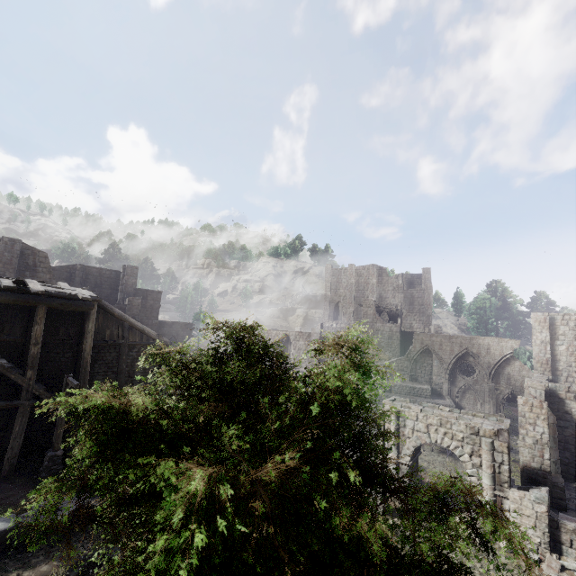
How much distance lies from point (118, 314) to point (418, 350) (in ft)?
104

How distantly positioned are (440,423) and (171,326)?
134 ft

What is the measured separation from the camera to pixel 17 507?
1174 centimetres

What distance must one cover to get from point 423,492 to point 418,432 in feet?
45.0

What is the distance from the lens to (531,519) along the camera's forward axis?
12539 millimetres

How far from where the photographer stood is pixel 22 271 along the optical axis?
25375 mm

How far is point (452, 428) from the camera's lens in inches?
598

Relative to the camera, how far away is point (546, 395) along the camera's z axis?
20078 millimetres

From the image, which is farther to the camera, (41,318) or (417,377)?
(417,377)

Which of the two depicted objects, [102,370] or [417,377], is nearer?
[102,370]

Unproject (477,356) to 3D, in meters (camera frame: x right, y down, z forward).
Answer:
(20.58, 7.48, 31.28)

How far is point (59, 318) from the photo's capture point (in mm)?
17078

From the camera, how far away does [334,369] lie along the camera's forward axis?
428 centimetres

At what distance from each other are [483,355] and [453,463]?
14232mm

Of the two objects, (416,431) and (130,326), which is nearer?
(416,431)

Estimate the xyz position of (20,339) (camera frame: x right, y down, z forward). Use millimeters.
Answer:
(-14606, 2823, 15711)

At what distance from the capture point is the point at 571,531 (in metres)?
11.9

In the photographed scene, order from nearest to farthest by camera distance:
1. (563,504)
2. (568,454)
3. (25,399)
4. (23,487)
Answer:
1. (23,487)
2. (25,399)
3. (563,504)
4. (568,454)

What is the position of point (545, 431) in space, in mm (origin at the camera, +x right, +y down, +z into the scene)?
(14339, 7983, 16016)

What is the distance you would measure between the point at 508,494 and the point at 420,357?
21981 millimetres

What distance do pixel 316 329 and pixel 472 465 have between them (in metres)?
26.4

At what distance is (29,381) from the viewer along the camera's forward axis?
46.6ft

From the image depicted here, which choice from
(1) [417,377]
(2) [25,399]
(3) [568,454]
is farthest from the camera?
(1) [417,377]
